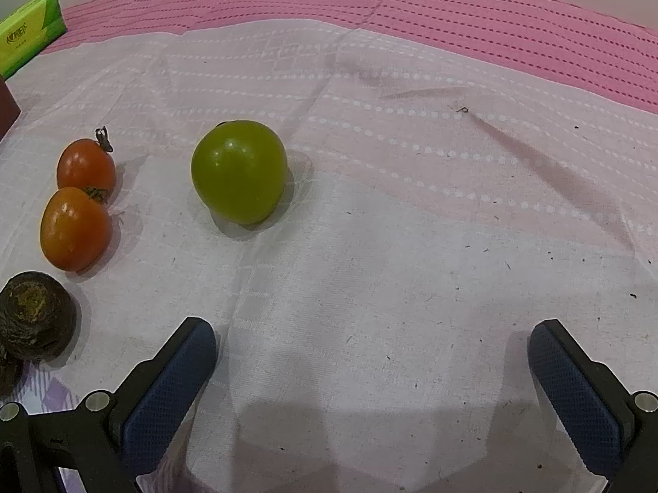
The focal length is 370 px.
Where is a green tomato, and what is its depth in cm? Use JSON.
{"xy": [239, 171], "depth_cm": 11.7}
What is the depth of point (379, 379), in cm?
10.3
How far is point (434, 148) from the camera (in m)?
0.156
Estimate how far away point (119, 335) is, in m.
0.108
